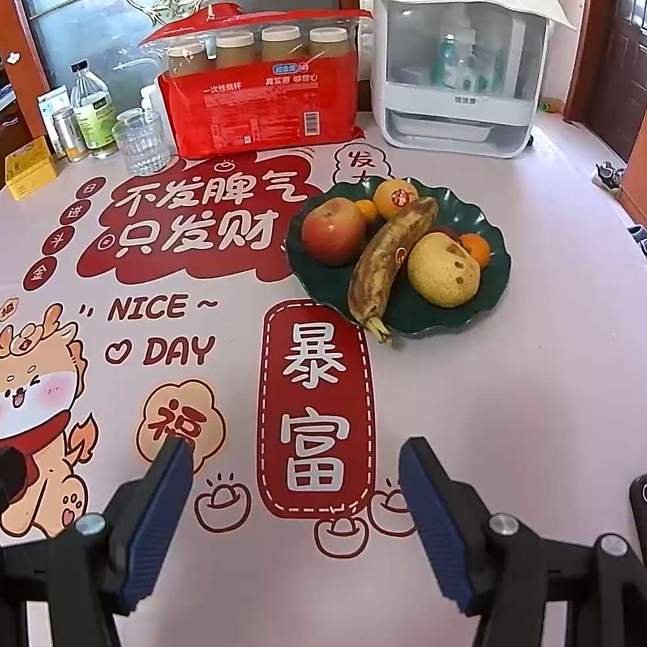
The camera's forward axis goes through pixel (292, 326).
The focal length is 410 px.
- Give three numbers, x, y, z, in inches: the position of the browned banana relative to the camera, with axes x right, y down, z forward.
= (3.4, -3.2, 13.7)
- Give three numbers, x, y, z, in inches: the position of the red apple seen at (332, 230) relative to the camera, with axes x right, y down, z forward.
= (1.4, -4.1, 15.0)
